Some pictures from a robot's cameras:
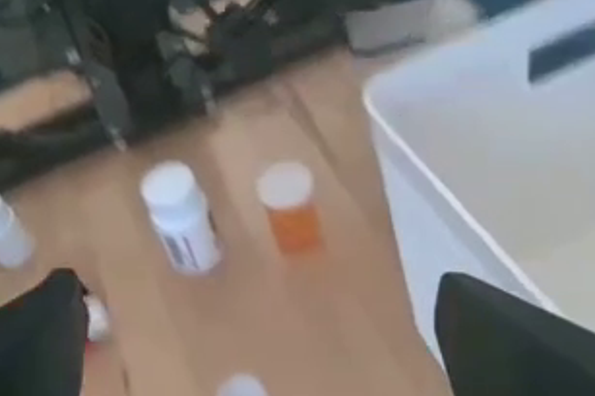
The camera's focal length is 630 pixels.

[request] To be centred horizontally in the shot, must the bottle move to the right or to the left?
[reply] right
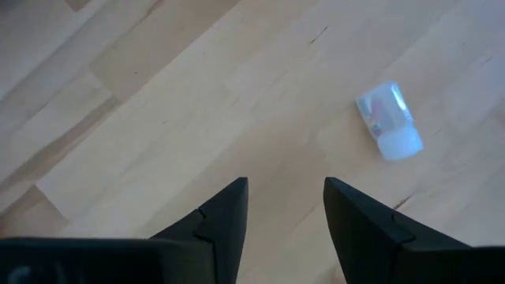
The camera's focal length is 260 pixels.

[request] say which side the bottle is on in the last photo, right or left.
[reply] right
